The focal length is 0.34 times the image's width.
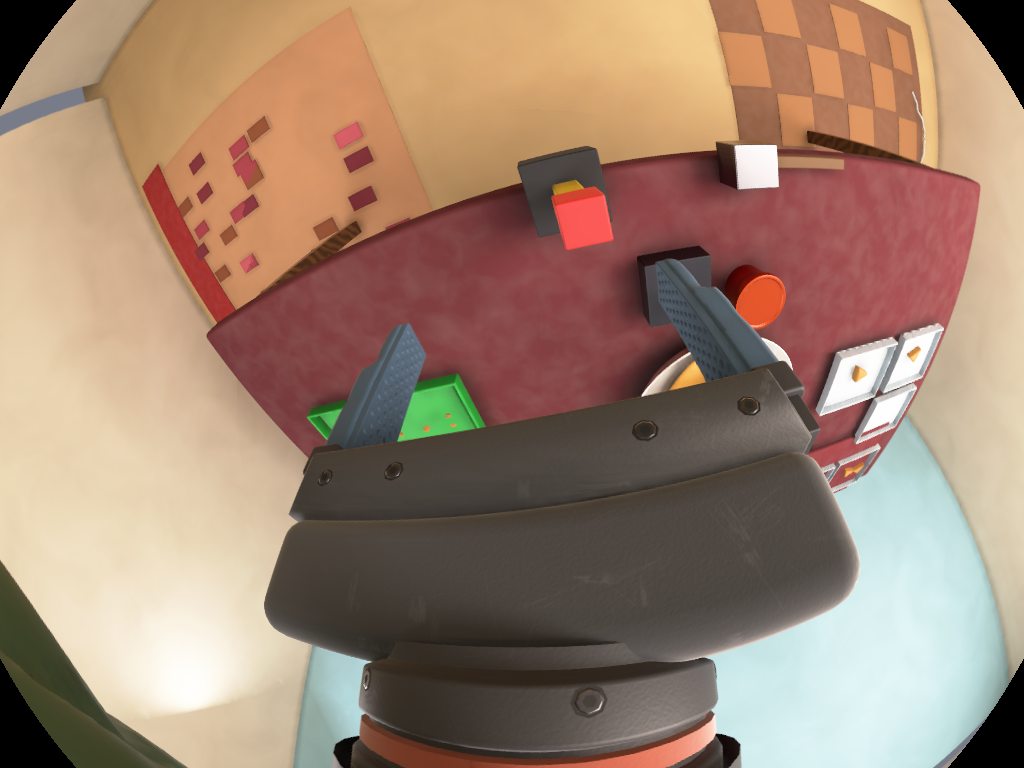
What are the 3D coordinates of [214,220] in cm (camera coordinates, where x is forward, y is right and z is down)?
(100.4, -128.2, -70.4)

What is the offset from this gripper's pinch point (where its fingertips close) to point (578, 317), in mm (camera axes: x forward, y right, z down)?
(373, 93, -69)

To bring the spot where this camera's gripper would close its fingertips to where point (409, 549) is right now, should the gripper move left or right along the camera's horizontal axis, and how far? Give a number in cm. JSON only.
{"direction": "left", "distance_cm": 2.6}

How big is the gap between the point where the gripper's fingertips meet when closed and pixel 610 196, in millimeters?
346

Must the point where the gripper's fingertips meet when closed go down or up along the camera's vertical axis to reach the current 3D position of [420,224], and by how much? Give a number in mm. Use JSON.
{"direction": "up", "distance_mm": 184}

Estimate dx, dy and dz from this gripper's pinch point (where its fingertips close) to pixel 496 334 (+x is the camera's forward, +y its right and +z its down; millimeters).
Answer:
(399, -33, -46)

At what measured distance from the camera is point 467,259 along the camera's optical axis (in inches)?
18.32

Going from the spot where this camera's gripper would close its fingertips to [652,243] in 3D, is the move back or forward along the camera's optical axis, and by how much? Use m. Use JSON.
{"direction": "forward", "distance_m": 0.286}

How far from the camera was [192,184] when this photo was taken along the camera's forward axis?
0.873 metres

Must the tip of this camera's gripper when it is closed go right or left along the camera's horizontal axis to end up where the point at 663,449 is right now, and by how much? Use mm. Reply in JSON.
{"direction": "right", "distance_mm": 16}

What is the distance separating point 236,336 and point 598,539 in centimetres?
77.5

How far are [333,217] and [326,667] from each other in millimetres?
2265

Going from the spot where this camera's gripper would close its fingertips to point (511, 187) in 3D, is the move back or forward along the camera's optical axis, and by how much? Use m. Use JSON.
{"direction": "forward", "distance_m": 0.272}

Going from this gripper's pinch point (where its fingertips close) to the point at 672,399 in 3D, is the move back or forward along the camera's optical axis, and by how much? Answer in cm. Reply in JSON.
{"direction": "back", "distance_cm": 8.8}

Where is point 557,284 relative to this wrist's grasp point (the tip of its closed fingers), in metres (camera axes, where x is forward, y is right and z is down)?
(0.338, 0.057, -0.111)

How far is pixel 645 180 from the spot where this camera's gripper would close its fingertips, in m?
0.363

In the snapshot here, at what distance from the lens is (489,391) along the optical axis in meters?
0.630

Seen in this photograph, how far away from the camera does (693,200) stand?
1.266 feet

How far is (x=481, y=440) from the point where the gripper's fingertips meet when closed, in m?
0.093

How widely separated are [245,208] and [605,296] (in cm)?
142.0
